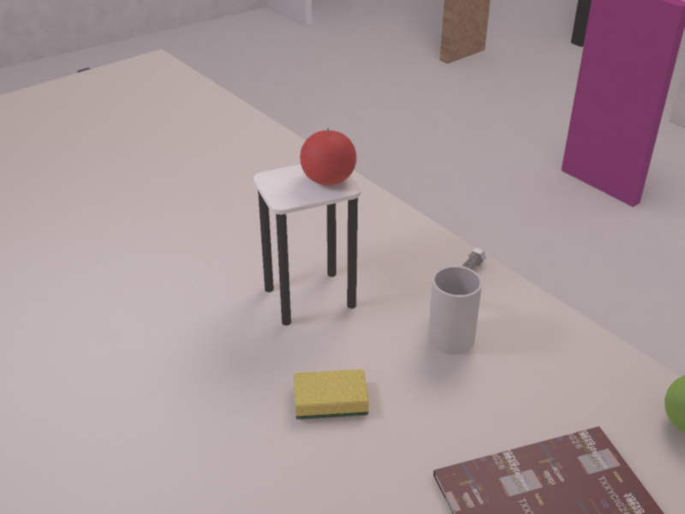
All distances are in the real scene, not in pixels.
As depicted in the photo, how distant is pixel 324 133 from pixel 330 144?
0.084ft

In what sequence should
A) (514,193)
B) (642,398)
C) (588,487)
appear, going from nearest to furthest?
(588,487)
(642,398)
(514,193)

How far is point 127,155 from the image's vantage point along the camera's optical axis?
1.698 m

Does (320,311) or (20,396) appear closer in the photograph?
(20,396)

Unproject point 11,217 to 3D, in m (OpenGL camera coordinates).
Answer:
(-0.594, 0.072, -1.522)

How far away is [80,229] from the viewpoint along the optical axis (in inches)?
58.76

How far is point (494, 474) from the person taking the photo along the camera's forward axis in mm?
1051

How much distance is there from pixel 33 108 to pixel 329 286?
904mm

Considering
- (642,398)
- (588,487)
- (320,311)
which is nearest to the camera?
(588,487)

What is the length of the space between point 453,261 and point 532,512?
50.9cm

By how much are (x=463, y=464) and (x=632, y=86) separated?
1.848m

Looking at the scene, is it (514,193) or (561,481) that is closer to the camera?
(561,481)

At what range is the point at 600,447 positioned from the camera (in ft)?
3.560

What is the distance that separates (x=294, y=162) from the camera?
167.8 centimetres

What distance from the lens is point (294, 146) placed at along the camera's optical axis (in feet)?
5.676

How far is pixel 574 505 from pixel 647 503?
0.292 ft

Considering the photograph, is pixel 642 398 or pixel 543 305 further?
pixel 543 305

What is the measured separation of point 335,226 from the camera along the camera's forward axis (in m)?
1.328

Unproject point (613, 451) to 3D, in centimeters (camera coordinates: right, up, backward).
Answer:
(34.5, -24.8, -108.0)

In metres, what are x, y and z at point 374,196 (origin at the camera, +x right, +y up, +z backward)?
(0.060, 0.112, -1.579)

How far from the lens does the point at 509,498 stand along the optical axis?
1022 mm

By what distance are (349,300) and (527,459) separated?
37.8 centimetres

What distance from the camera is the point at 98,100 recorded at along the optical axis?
1.892 meters
